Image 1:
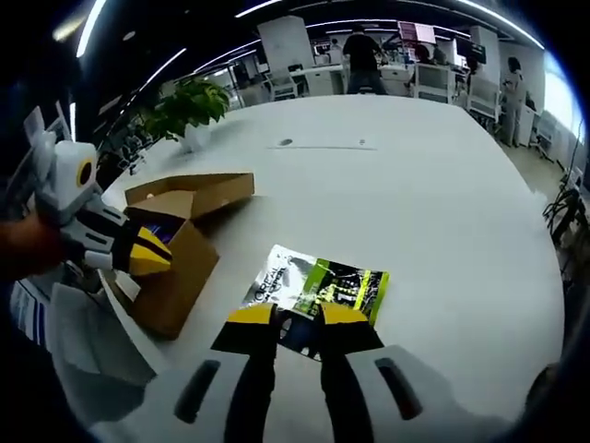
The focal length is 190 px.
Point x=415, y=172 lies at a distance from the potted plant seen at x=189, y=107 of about 75.6 centimeters.
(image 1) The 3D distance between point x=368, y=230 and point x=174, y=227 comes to 29.9 centimeters.
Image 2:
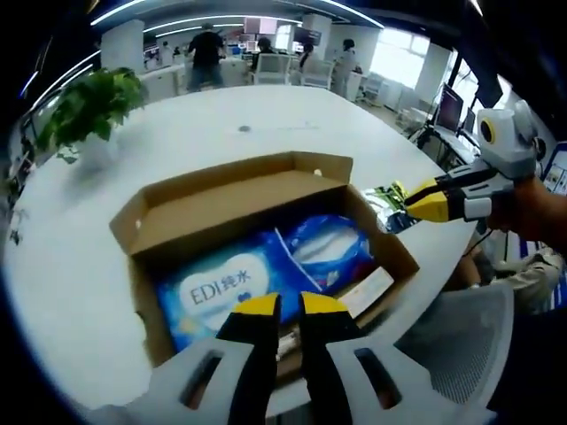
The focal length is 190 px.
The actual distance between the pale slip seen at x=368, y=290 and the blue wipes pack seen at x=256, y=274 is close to 12.6 centimeters.
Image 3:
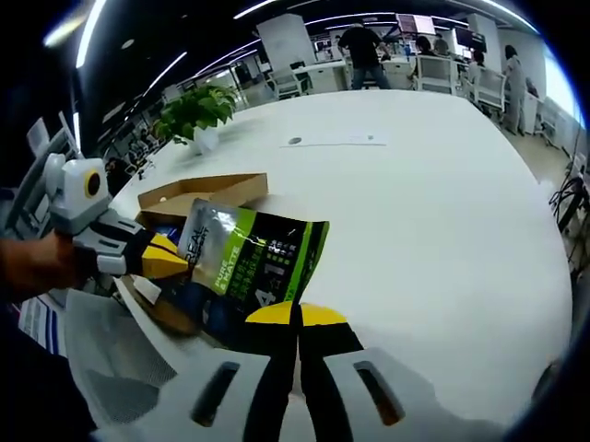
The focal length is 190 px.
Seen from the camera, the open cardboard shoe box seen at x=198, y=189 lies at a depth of 46.2 centimeters.
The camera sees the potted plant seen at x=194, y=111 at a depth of 58.9 centimeters.
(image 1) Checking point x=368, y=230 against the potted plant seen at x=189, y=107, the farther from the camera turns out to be the potted plant seen at x=189, y=107.
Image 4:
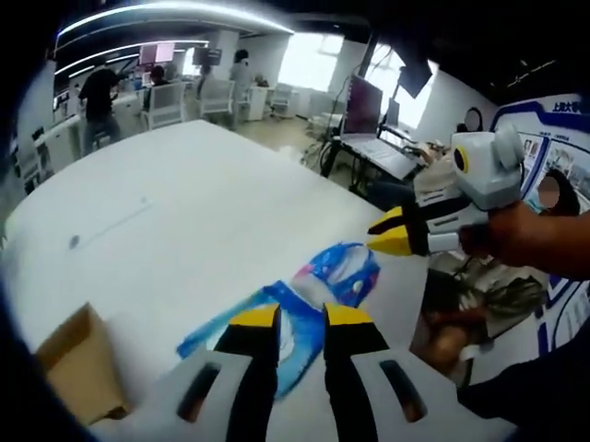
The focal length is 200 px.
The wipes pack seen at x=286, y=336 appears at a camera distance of 20.2 centimeters.
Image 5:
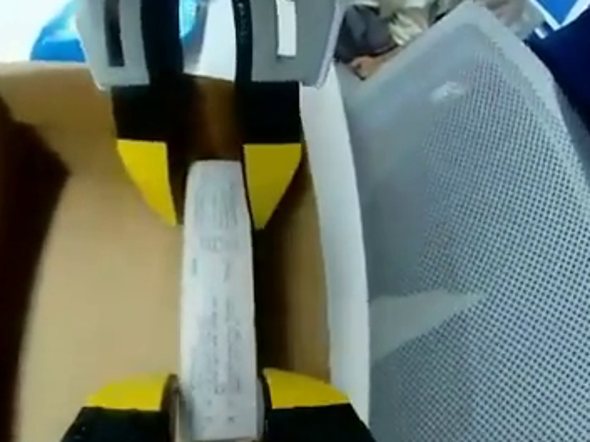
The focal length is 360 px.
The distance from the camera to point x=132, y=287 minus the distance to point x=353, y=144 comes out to -14.3 centimeters.
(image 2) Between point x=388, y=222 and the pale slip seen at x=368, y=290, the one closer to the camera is the pale slip seen at x=368, y=290.
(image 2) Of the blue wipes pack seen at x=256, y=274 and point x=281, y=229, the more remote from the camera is point x=281, y=229.
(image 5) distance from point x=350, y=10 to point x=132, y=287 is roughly 105.5 centimeters
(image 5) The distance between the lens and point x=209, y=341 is 10.1 centimeters.
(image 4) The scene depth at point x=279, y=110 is 400.1 centimeters.
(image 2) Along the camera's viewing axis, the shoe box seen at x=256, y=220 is 21.1 centimeters out.
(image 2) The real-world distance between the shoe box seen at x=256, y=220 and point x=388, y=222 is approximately 26.6 centimeters.
